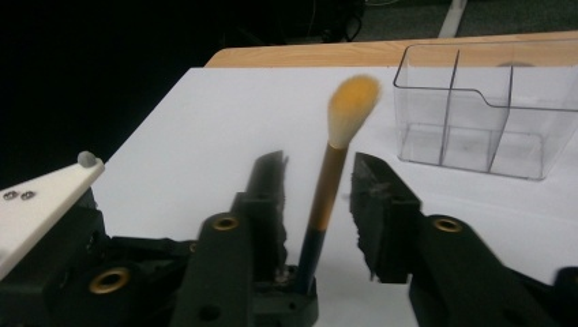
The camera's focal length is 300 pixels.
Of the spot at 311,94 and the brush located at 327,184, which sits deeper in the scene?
spot at 311,94
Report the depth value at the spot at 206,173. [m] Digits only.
0.398
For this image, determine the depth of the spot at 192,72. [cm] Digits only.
59.4
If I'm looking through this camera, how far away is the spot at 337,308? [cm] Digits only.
24.9
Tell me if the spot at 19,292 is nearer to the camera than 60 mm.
nope
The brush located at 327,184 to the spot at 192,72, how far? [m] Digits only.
0.575
